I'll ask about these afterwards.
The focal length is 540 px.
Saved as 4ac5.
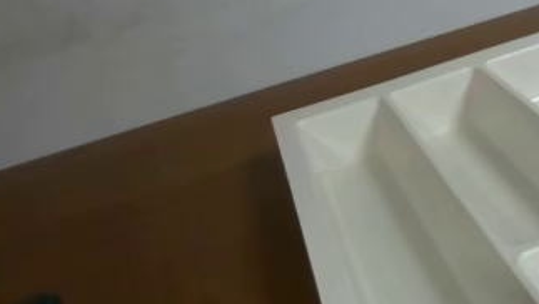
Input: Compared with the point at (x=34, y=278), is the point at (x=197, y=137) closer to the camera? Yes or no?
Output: no
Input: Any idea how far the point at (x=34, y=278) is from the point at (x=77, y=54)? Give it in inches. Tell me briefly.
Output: Straight line: 9.6 inches.
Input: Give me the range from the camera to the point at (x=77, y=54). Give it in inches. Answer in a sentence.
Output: The depth is 23.0 inches.
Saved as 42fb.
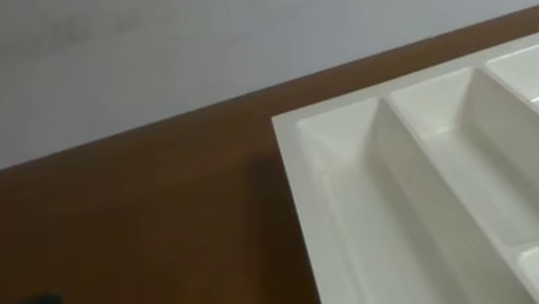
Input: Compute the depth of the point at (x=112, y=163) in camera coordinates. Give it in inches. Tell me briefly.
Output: 22.7 inches from the camera.
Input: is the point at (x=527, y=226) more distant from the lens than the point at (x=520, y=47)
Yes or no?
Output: no
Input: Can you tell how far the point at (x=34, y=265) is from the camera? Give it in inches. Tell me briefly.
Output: About 18.2 inches.
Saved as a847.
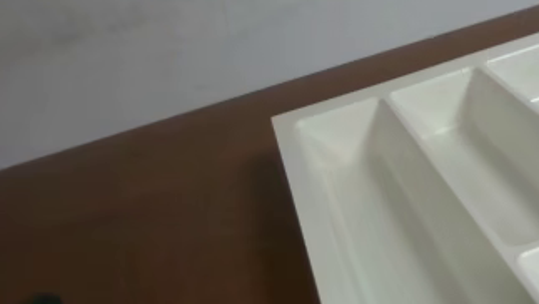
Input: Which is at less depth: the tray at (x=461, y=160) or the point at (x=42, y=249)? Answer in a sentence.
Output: That's the tray at (x=461, y=160).
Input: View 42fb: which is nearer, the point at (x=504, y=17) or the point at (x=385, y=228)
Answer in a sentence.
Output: The nearer one is the point at (x=385, y=228).
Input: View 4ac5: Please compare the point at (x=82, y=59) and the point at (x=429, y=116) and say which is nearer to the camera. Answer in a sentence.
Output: It looks like the point at (x=429, y=116) is nearer.
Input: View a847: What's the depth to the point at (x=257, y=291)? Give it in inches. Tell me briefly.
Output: 14.1 inches, roughly.
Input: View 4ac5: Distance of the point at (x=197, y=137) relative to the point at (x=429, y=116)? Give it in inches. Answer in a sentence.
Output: My estimate is 9.6 inches.
